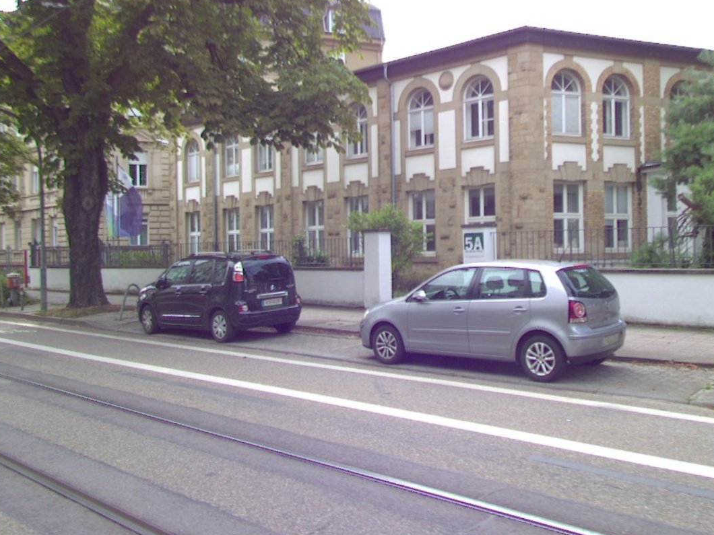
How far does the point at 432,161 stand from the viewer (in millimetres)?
22827

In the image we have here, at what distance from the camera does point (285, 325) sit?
44.4ft

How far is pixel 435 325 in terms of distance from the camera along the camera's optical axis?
9.07 m

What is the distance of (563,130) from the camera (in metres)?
20.9

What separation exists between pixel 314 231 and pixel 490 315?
62.8 feet

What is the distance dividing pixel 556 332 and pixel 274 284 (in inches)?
248

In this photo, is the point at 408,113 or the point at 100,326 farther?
the point at 408,113

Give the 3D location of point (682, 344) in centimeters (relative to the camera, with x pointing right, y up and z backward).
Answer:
(488, -112, -988)

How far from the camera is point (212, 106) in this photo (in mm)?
14705

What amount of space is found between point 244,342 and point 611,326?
6826mm

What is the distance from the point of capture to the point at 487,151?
69.8 ft

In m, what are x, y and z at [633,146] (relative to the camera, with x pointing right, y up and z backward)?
(9.10, 3.86, -21.51)

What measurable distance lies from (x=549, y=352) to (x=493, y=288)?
1.20 m

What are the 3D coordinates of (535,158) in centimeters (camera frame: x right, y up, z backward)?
(548, 324, -2017)

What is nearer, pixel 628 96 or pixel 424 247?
pixel 424 247

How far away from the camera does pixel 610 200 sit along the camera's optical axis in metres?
21.5

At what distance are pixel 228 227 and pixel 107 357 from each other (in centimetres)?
2125

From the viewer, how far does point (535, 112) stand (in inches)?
793

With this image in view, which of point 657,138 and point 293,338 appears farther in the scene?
point 657,138

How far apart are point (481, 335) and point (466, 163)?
14.1m

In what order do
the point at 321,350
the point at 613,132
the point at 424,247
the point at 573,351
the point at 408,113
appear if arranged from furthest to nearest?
the point at 408,113
the point at 613,132
the point at 424,247
the point at 321,350
the point at 573,351

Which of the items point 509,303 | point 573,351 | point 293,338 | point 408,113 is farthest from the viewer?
point 408,113

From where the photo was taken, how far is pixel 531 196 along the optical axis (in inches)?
793
